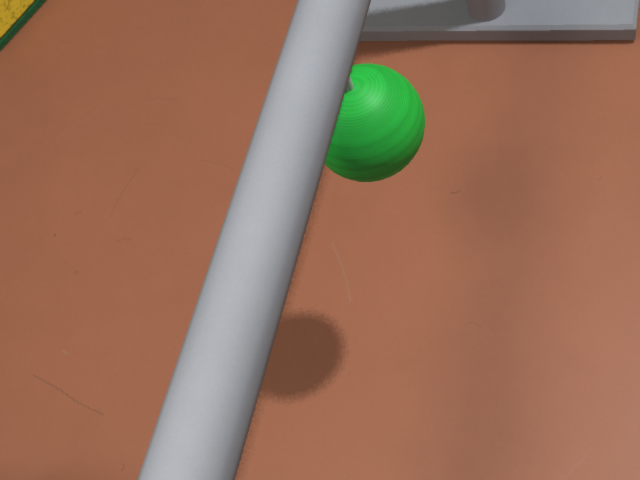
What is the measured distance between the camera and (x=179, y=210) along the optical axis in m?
0.48

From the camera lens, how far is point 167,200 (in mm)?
486

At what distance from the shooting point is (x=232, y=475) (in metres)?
0.19

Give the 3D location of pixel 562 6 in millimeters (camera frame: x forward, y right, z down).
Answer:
(462, 132, -127)

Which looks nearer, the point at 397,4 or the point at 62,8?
the point at 397,4

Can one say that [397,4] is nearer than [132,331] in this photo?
No

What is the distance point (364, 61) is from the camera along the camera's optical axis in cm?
49.7

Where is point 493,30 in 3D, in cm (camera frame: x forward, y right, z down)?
(46.9, 9.6, -11.6)

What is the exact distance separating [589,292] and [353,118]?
0.18 meters

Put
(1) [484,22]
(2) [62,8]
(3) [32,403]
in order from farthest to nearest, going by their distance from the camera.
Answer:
(2) [62,8] → (1) [484,22] → (3) [32,403]

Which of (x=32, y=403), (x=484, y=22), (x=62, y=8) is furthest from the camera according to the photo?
(x=62, y=8)

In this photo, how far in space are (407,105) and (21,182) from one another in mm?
331

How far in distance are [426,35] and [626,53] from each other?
0.359ft

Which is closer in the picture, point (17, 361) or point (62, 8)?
point (17, 361)

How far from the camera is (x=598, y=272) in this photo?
39.3 cm

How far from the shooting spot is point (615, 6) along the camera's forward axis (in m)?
0.45

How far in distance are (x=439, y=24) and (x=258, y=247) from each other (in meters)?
0.31

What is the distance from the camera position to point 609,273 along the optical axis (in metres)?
0.39

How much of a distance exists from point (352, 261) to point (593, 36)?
179 mm

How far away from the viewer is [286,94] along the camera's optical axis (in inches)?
8.87

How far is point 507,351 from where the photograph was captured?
15.21 inches

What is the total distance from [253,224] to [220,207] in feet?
0.88

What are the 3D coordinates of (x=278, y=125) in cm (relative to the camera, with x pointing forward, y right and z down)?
(22.1, -1.1, -3.0)
